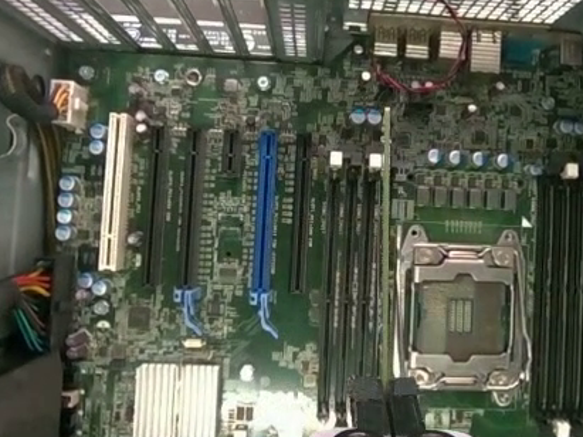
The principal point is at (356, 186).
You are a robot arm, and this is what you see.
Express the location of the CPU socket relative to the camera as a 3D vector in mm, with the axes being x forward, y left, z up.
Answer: (323, -62, -83)
